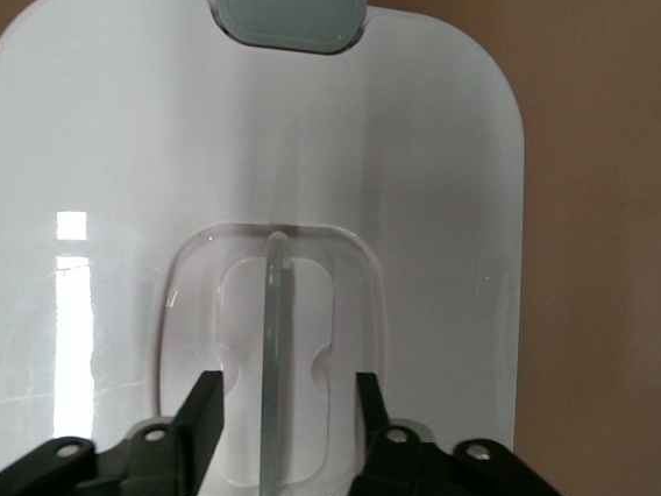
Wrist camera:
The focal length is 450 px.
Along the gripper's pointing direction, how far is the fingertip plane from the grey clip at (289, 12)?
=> About 4.1 cm.
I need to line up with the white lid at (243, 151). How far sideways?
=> Left by 2.1 cm.
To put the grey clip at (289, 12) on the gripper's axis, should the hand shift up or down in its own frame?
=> Up.
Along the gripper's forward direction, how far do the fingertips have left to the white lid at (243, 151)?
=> About 3.6 cm.
